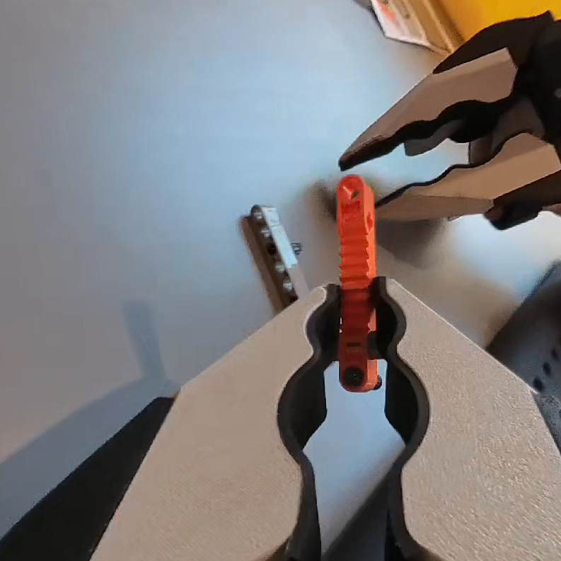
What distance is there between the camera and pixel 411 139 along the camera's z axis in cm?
29.5

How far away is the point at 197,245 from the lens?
214 millimetres

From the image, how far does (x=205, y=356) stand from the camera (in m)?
0.192

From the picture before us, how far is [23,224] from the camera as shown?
0.581 ft

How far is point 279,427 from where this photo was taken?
8.8cm
